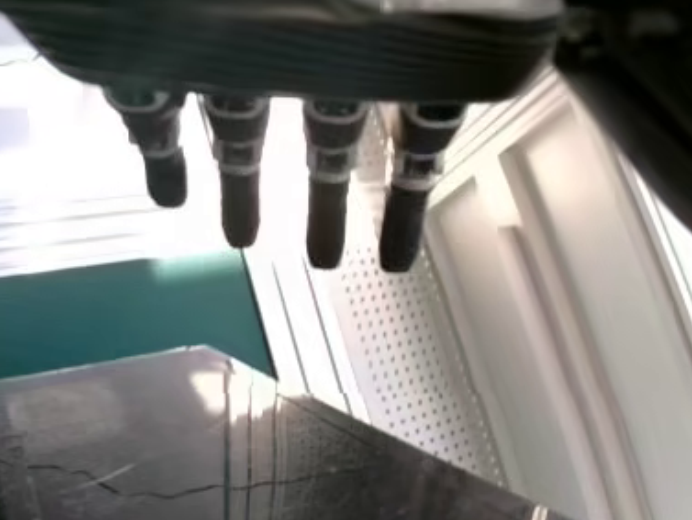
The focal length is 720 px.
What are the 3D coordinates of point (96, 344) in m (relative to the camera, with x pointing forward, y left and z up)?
(1.005, 0.365, -0.125)

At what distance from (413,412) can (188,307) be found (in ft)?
1.35

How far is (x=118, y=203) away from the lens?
1.10 meters

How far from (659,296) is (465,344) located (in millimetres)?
412

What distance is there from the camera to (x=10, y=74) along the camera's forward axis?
1.08m

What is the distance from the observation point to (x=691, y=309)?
0.91 metres

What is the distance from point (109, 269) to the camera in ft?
3.47

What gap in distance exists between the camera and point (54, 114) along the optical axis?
109.7 centimetres

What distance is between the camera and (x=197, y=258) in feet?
3.67

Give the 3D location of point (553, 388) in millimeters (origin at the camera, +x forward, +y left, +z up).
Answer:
(1120, -335, -206)

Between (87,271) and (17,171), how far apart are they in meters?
0.20

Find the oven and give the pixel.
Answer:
[100,511]

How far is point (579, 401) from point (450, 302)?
30.2cm

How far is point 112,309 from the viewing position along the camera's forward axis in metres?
1.04

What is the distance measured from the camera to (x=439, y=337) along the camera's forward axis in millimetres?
1259
